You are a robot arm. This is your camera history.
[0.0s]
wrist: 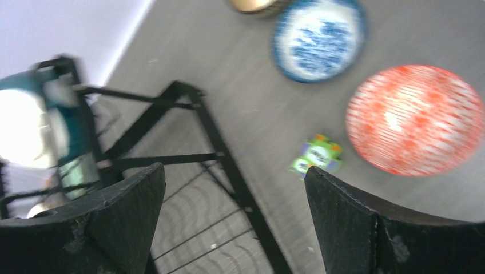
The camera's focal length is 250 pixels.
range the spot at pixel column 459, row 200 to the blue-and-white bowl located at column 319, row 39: 261mm
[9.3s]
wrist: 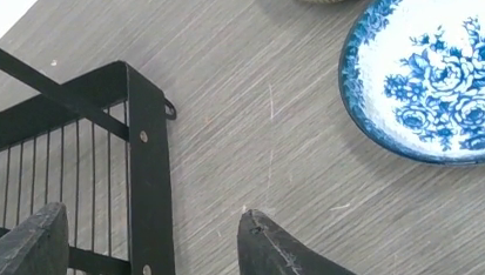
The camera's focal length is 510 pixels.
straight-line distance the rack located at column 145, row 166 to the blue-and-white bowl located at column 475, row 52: 215mm
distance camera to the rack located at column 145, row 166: 355mm
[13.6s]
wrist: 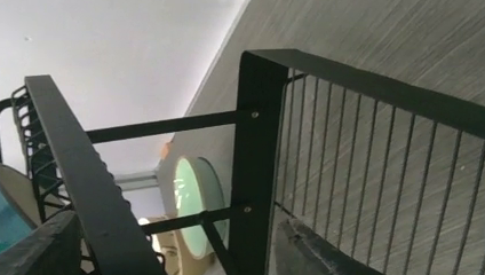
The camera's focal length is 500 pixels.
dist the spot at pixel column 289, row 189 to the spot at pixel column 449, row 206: 201mm
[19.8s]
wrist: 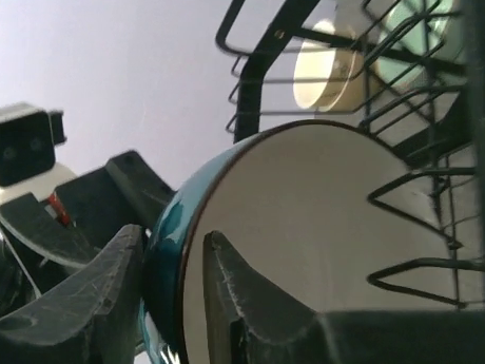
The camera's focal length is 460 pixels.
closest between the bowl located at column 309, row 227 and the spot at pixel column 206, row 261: the spot at pixel column 206, row 261
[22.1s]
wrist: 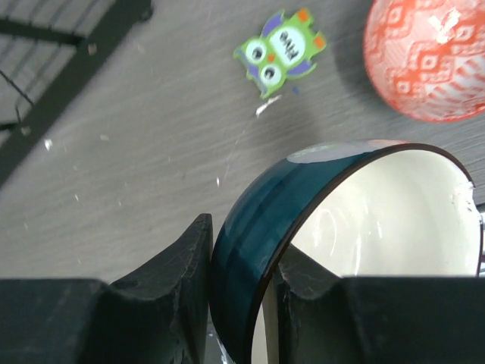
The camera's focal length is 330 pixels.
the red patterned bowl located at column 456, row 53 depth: 258mm
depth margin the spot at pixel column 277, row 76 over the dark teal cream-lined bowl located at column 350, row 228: 103mm
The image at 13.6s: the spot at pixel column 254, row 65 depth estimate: 421mm
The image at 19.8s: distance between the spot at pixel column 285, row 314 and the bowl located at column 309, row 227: 82mm
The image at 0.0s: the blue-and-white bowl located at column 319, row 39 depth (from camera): 346mm
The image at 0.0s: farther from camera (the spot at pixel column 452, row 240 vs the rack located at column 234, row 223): the rack located at column 234, row 223
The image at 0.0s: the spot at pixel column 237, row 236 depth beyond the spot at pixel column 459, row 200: 128mm
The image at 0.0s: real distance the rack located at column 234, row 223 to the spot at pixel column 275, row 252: 88mm
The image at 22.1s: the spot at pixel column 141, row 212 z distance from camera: 348mm
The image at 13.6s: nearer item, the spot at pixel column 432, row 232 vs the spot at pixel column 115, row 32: the spot at pixel column 432, row 232
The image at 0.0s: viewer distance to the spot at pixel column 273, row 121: 398mm
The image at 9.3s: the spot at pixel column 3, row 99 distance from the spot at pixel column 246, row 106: 304mm
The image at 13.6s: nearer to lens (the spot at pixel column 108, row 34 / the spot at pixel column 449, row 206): the spot at pixel column 449, row 206
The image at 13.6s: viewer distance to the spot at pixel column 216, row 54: 654mm
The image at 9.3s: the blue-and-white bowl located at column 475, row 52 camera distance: 317mm
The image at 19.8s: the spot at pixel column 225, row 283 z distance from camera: 95mm
